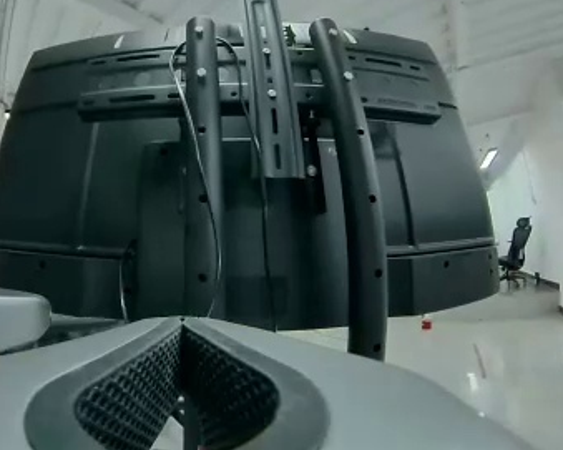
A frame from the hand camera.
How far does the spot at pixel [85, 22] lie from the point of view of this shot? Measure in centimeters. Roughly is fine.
around 113cm
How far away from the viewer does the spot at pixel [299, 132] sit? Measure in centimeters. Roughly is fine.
around 37cm
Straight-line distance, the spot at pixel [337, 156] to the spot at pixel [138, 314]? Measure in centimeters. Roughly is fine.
around 37cm
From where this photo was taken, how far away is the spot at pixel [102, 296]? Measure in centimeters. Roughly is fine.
around 31cm
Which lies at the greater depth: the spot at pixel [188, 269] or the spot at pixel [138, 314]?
the spot at pixel [138, 314]
